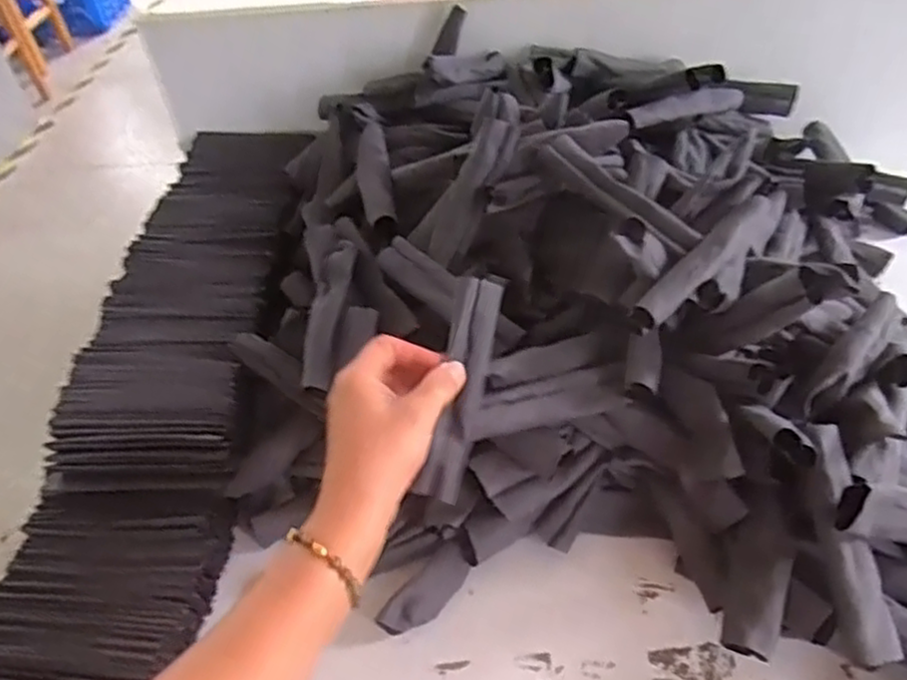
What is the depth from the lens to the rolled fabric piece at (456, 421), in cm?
48.5
